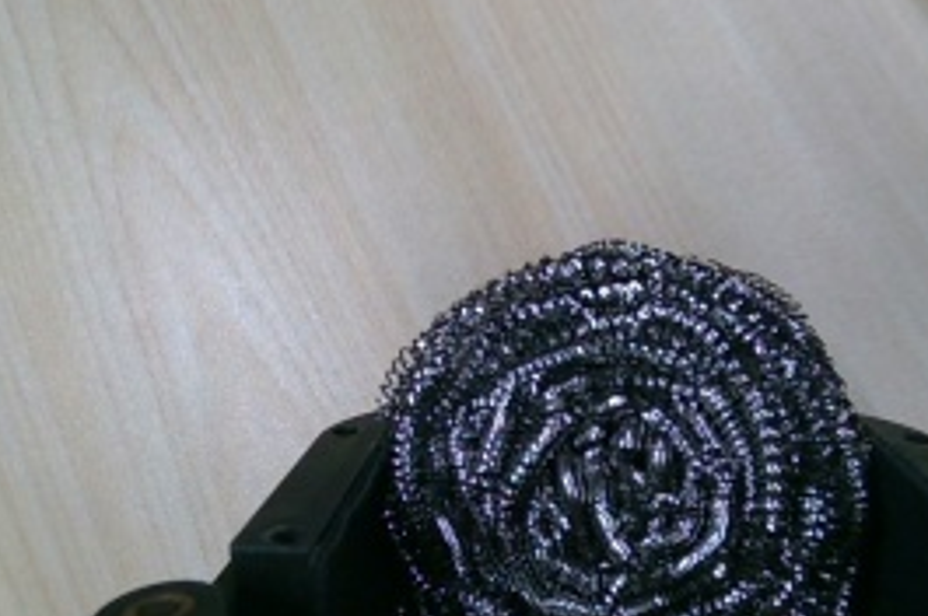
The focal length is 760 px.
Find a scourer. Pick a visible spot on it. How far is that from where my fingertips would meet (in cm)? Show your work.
Where the fingertips would meet: pixel (605, 449), depth: about 11.2 cm
Scourer: pixel (625, 505), depth: about 6.8 cm
Ahead = object depth - fingertip depth = 6.8 - 11.2 = -4.4 cm
Right of the fingertips: about -0.2 cm
Down from the fingertips: about 0.2 cm
Total distance = sqrt(ahead^2 + right^2 + down^2) = sqrt((-4.4)^2 + (-0.2)^2 + 0.2^2) = 4.4 cm
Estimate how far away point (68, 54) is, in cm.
15.5
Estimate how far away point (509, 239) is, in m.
0.146
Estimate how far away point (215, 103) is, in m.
0.152
